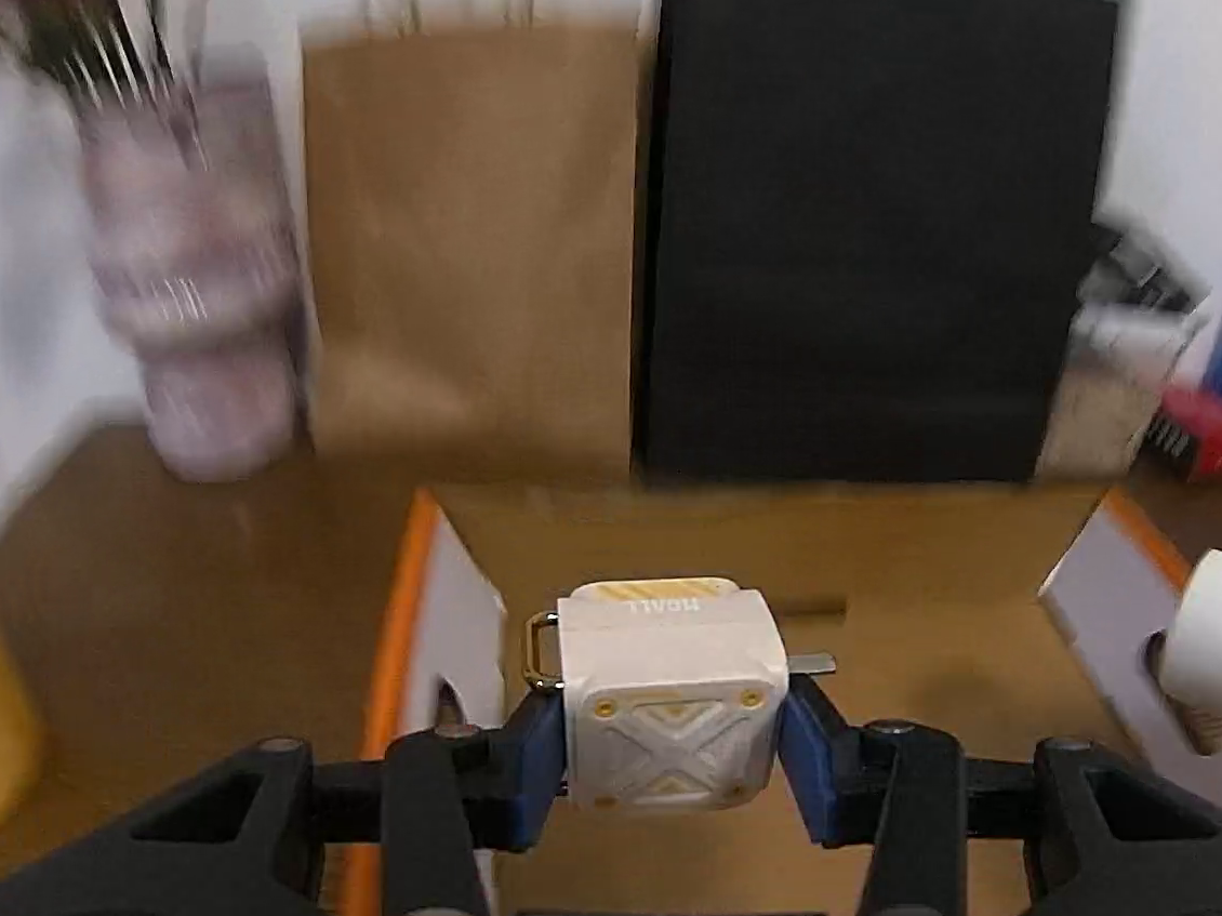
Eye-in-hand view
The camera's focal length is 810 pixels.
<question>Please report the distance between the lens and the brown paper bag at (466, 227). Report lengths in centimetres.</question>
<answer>Depth: 43.5 centimetres.</answer>
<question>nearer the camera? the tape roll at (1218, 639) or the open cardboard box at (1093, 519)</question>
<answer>The tape roll sits closer.</answer>
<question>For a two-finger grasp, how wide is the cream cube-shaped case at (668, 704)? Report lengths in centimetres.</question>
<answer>About 3.9 centimetres across.</answer>
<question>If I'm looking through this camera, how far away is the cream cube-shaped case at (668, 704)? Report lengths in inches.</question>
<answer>It's roughly 5.4 inches from the lens.</answer>
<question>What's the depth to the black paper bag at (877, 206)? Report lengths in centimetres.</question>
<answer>Roughly 40.4 centimetres.</answer>
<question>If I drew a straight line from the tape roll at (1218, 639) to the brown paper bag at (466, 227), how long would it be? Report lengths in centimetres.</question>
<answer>I'd say 41.6 centimetres.</answer>
